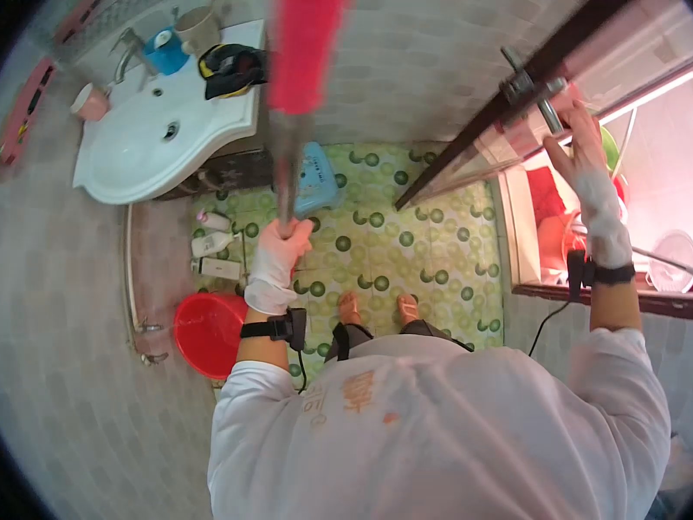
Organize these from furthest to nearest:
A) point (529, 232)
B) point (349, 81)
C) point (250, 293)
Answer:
point (529, 232)
point (349, 81)
point (250, 293)

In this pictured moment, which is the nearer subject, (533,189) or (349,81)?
(349,81)

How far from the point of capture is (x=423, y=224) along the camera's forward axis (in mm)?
1259

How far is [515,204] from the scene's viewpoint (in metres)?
1.165

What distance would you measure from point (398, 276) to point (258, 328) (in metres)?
0.974

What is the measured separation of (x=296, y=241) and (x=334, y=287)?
2.828ft

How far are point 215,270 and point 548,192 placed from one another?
2051 millimetres

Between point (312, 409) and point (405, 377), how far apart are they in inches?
3.80

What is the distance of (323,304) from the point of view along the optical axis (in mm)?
1254

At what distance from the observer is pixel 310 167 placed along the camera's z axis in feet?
3.484

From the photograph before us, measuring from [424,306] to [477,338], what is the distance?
0.359 meters

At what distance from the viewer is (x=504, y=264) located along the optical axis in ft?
3.988

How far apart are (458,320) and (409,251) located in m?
0.442

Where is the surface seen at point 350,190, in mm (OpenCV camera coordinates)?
(18, -328, 1231)

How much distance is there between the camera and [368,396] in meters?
0.222

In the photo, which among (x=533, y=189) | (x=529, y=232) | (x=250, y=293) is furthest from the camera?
(x=533, y=189)

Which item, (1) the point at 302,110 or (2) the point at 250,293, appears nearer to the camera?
(2) the point at 250,293

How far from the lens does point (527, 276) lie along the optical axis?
115.2cm

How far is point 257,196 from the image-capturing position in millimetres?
1241

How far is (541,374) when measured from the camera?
18.4cm

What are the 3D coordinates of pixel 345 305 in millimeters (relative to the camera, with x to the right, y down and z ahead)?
(-4, 214, 1250)

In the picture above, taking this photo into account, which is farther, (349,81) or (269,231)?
(349,81)

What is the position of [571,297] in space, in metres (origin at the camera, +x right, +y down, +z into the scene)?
(0.321, 0.057, 0.276)
